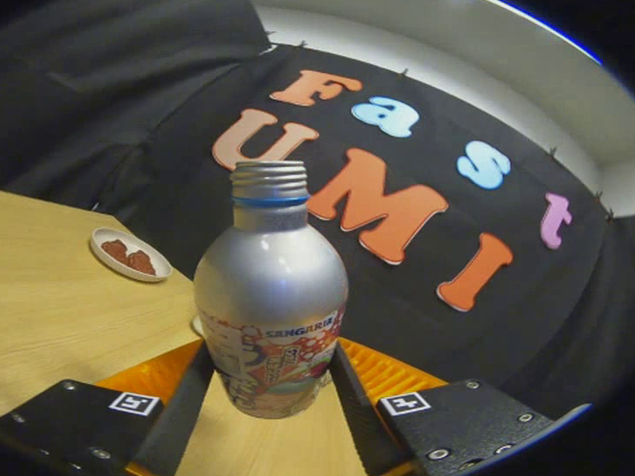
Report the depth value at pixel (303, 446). 29.5 cm
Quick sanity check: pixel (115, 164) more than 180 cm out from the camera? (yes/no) no
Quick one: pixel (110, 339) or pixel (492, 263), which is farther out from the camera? pixel (492, 263)
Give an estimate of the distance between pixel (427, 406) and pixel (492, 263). 85.8 cm
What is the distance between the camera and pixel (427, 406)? 7.6 cm
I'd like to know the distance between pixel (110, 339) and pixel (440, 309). 80.4 cm
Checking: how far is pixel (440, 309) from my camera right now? 76.3 cm
